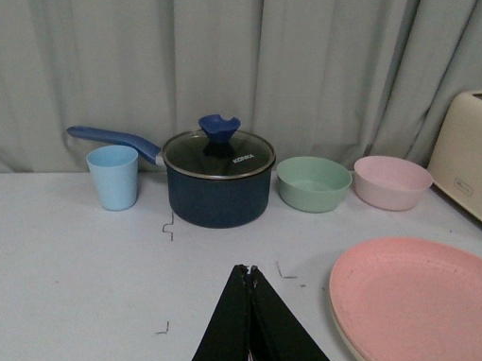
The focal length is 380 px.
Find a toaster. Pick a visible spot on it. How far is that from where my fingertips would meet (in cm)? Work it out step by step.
Where the fingertips would meet: at (236, 268), depth ~ 10.2 cm
Toaster: at (467, 164), depth ~ 57.8 cm
Ahead = object depth - fingertip depth = 57.8 - 10.2 = 47.6 cm
Right of the fingertips ~ 39.9 cm
Down from the fingertips ~ -5.8 cm
Straight-line distance = sqrt(ahead**2 + right**2 + down**2) = sqrt(47.6**2 + 39.9**2 + (-5.8)**2) = 62.4 cm
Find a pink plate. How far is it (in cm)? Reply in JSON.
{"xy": [419, 305], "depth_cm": 41.9}
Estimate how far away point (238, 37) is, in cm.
55.7
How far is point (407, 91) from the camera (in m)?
0.605
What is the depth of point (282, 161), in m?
0.688
